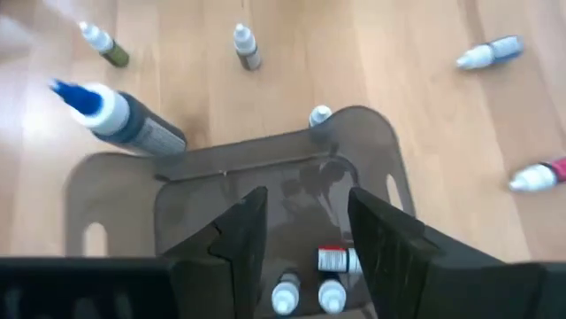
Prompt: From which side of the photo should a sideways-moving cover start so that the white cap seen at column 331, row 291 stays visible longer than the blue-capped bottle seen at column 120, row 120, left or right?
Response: Left

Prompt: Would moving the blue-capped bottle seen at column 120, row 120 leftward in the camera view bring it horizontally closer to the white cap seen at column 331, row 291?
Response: No

